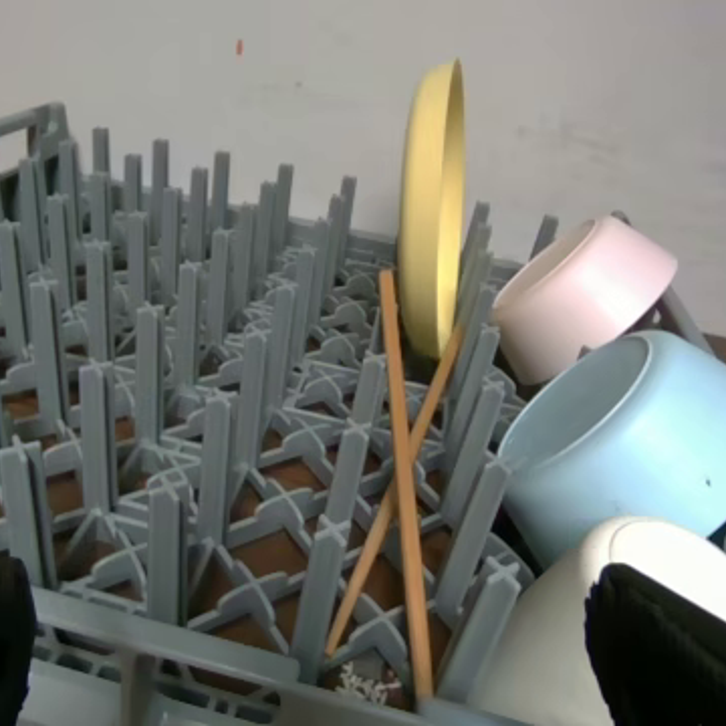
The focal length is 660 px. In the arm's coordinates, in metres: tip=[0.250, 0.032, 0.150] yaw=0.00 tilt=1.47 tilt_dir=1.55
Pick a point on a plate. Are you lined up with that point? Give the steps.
Plate: pixel (430, 202)
Going straight down, the gripper lands: below the picture
Error right in the picture ≈ 0.063 m
Error up in the picture ≈ 0.262 m
Picture right, in the arm's axes = (cos(yaw), sin(yaw)) = (cos(0.00), sin(0.00)) = (1.000, 0.000)
Picture up, in the arm's axes = (-sin(yaw), cos(yaw)) = (0.000, 1.000)
Move = error right × picture right + error up × picture up = 0.063 × (1.000, 0.000) + 0.262 × (0.000, 1.000) = (0.063, 0.262) m
New position = tip + move = (0.250, 0.032) + (0.063, 0.262) = (0.313, 0.294) m
Length of the move = √(0.063² + 0.262²) = 0.269 m
Lined up (within 0.02 m)? 0.269 ≥ 0.02, so no
